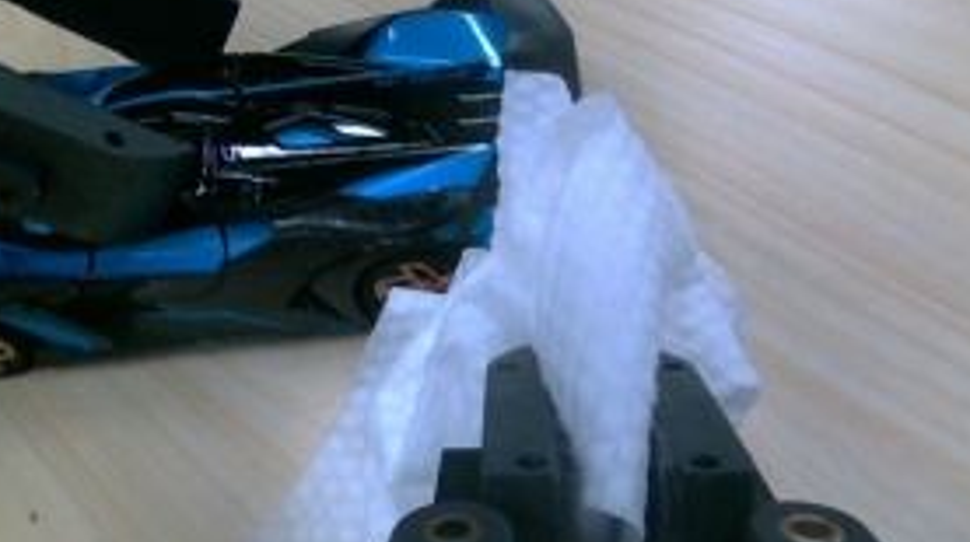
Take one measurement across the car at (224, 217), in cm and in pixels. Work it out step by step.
Real size ≈ 5.5 cm
Endpoints: (186, 63), (253, 334)
Size in the image = √((253 − 186)² + (334 − 63)²) = 279 px
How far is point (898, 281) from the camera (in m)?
0.139
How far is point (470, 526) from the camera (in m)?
0.062
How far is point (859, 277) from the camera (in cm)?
14.1
